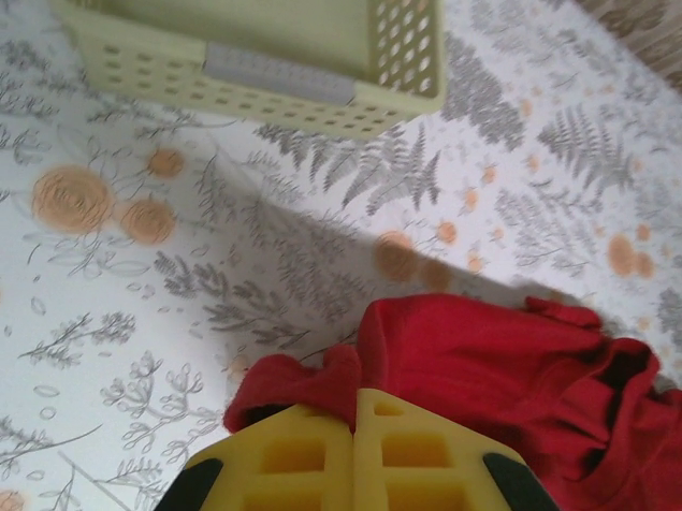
[INFO] depth excess of the t-shirt near (480, 352) over the point at (435, 49): 4.9 centimetres
[INFO] the point at (654, 171) to the t-shirt near (480, 352) straight line: 38.0 centimetres
[INFO] the point at (496, 350) camera distance: 31.9 centimetres
